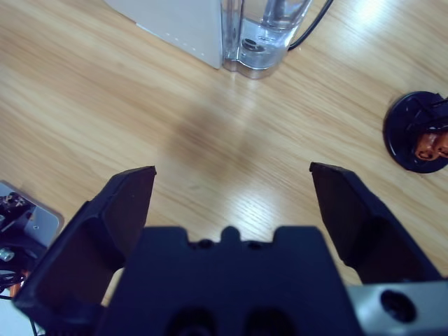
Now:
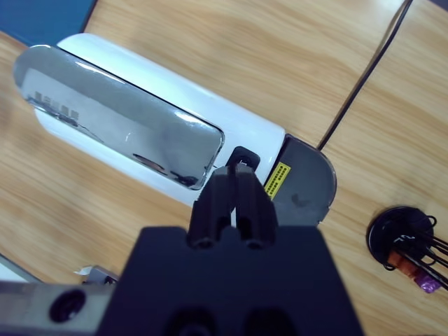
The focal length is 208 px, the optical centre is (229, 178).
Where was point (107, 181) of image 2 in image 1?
[34, 54]
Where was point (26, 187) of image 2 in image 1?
out of view
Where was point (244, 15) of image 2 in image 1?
out of view
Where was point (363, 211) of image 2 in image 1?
[378, 98]
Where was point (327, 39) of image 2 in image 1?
out of view
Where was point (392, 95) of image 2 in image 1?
out of view
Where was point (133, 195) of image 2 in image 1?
[68, 73]
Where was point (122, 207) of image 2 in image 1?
[50, 90]
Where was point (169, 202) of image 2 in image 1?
[121, 82]
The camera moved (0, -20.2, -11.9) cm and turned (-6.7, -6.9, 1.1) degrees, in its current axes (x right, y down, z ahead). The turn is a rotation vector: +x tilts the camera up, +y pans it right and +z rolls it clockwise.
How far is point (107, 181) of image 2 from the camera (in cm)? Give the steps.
In image 1: (34, 54)
Lens distortion: too large to triangulate
Depth ≈ 39.8 cm
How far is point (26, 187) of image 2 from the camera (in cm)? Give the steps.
In image 1: out of view, so can't triangulate
Depth ≈ 41.5 cm
